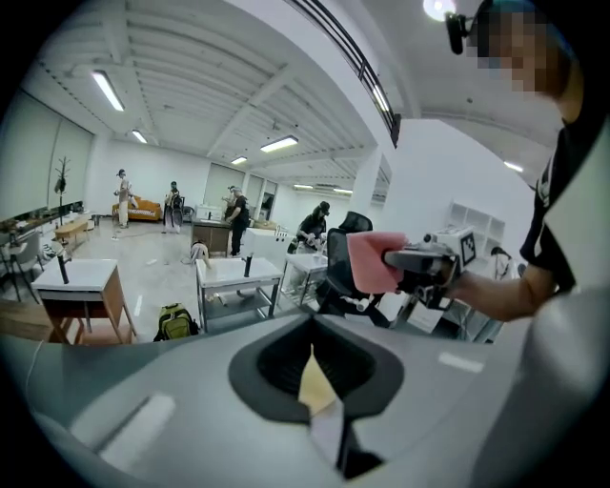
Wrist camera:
viewer distance to the cloth @ (373, 261) (cm)	21
viewer distance to point (430, 215) (cm)	206
viewer distance to point (215, 187) (cm)	527
viewer distance to point (278, 161) (cm)	438
viewer distance to point (359, 133) (cm)	182
viewer distance to point (285, 294) (cm)	206
d(the cloth @ (373, 261), point (285, 294)) (cm)	205
